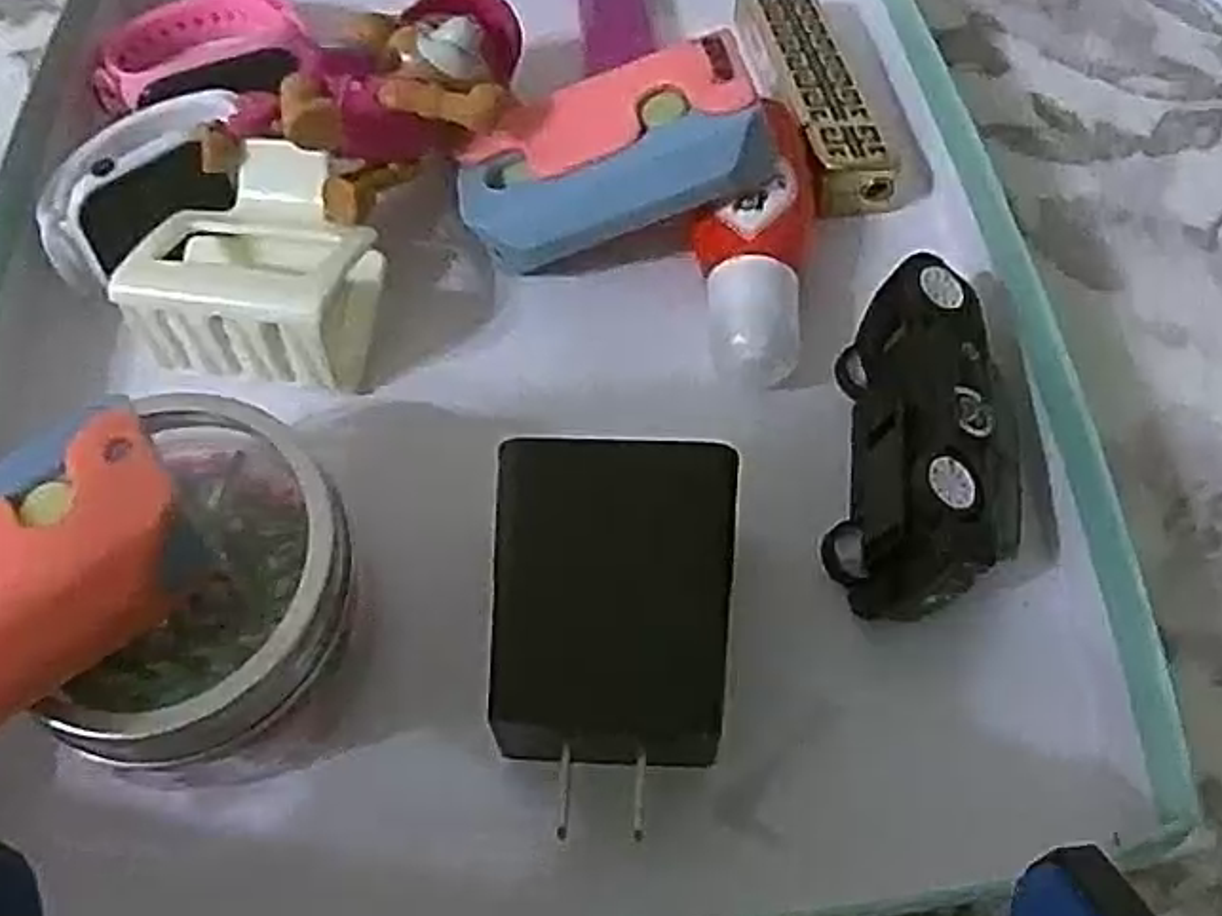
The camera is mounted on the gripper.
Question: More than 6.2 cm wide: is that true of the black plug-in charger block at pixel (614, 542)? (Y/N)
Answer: N

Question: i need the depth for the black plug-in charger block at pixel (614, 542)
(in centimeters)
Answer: About 19.6 cm from the camera.

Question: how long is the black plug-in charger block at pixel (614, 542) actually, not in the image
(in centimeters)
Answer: That's around 5.5 cm.

